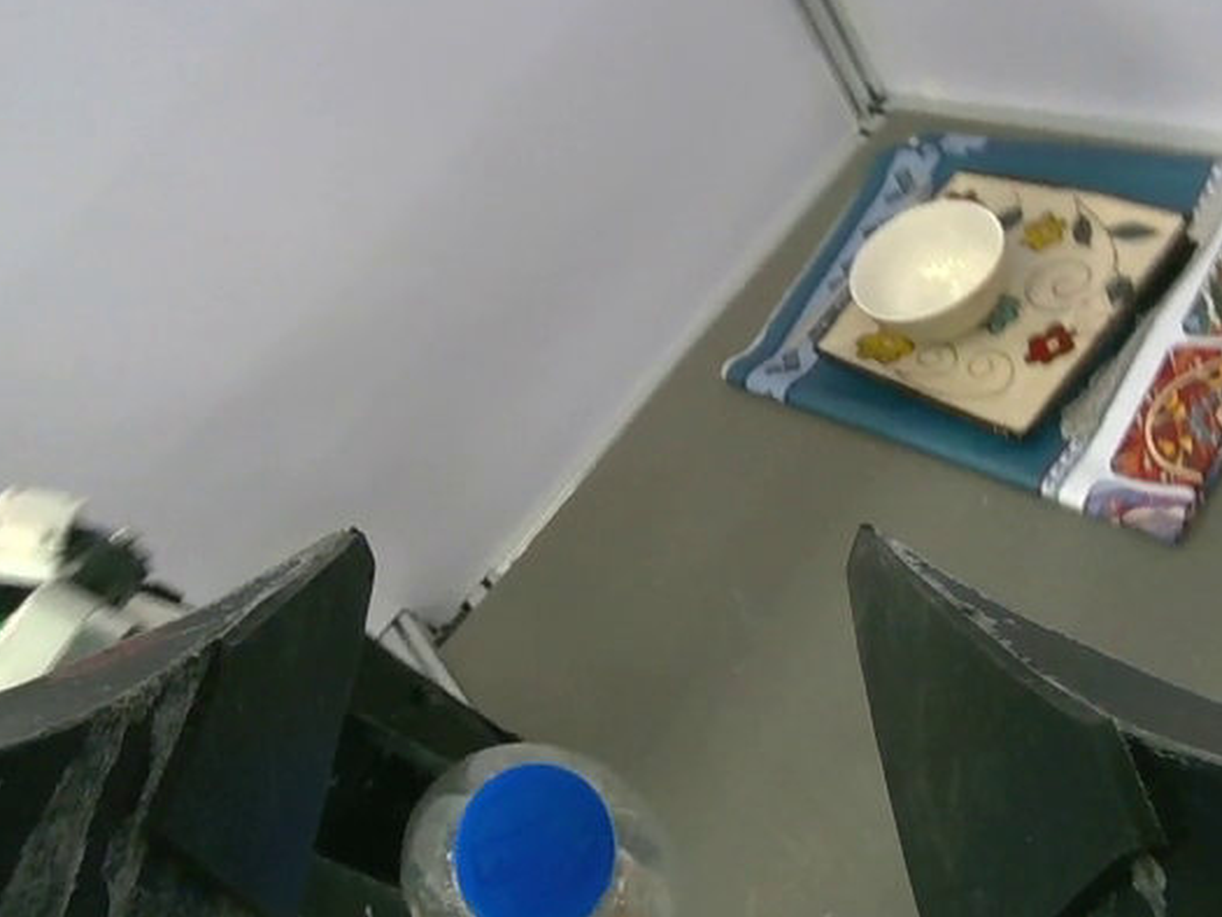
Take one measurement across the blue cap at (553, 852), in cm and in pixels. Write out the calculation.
True size ≈ 2.9 cm
Opposite edges: (455, 852), (615, 852)
Apparent size = 615 − 455 = 160 px
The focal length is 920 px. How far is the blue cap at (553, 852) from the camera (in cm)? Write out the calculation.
Depth = focal length × true size / apparent size = 920 × 2.9 / 160 = 16.7 cm
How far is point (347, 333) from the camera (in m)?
0.777
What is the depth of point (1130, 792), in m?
0.068
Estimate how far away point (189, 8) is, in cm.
63.1
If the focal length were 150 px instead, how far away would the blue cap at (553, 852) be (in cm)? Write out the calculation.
Depth = focal length × true size / apparent size = 150 × 2.9 / 160 = 2.7 cm
